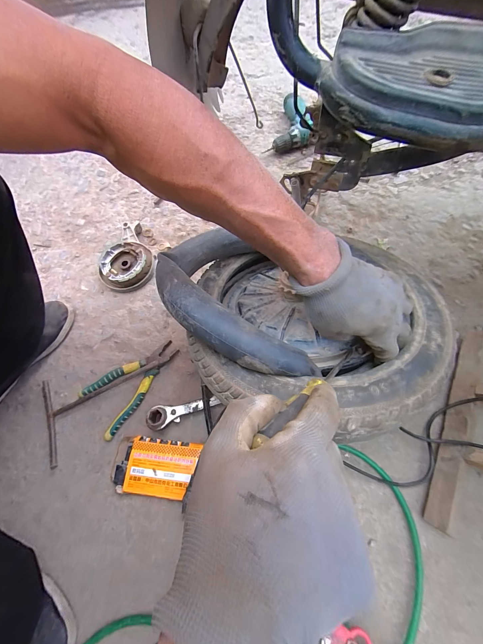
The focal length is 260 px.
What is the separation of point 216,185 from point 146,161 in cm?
5.8

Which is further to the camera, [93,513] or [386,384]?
[93,513]

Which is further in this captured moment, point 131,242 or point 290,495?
point 131,242

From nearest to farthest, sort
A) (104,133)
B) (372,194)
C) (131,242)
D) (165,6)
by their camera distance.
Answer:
(104,133) < (165,6) < (131,242) < (372,194)

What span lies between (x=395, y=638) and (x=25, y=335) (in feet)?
2.102

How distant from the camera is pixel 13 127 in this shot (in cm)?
15.8

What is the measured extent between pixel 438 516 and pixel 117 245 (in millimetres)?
731

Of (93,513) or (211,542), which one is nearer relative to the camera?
(211,542)

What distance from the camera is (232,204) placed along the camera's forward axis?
0.696 ft

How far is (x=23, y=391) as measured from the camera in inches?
19.38

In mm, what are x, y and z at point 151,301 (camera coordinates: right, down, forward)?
(-198, -46, 552)

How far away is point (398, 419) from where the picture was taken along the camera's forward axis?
26.5 centimetres

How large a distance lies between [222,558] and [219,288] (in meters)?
0.316

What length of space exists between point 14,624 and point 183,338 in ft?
1.299

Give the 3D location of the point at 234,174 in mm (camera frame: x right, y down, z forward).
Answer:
(-6, -121, 202)

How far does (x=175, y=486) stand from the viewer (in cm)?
40.4

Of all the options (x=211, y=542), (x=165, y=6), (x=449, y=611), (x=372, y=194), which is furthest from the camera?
(x=372, y=194)

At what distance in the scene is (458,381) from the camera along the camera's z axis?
446mm

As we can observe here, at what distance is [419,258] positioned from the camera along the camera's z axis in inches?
22.77

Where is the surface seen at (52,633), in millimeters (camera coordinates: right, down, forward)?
(-244, 399, 342)

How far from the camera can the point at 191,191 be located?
207 mm

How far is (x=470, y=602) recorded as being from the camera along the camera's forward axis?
361 millimetres

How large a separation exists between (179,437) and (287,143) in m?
0.808
